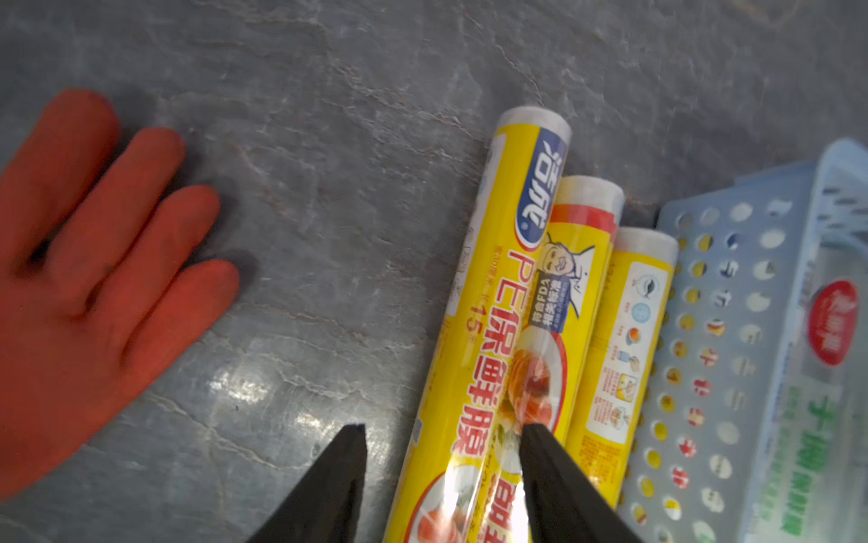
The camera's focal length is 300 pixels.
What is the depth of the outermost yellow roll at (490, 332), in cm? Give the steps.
Real size: about 3.7 cm
Opposite edges: (443, 320), (519, 340)
Apparent size = sqrt((519 - 443)^2 + (340 - 320)^2) = 79 px
Depth = focal length * real size / apparent size = 300 * 3.7 / 79 = 14.1 cm
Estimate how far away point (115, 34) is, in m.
0.135
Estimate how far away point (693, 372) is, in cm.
16.1
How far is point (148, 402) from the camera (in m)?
0.142
